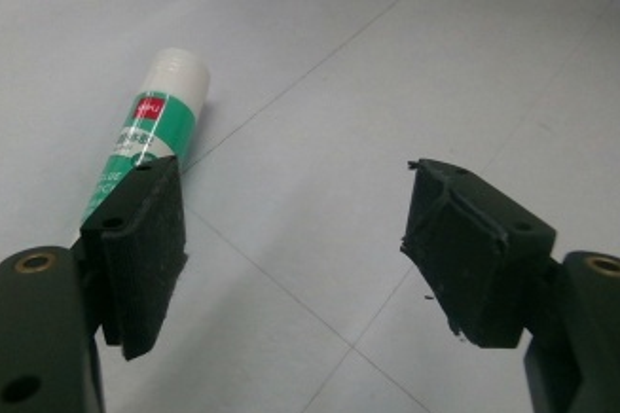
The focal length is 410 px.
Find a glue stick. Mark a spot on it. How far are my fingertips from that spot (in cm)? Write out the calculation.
Where the fingertips would meet: pixel (287, 209), depth ≈ 10.8 cm
Glue stick: pixel (169, 99), depth ≈ 15.3 cm
Forward = object depth - fingertip depth = 15.3 - 10.8 = 4.5 cm
Right of the fingertips ≈ -4.2 cm
Down from the fingertips ≈ -4.3 cm
Total distance = √(forward² + right² + down²) = √(4.5² + (-4.2)² + (-4.3)²) = 7.5 cm
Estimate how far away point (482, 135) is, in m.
0.19
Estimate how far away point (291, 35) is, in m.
0.21
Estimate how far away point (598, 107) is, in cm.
20.1
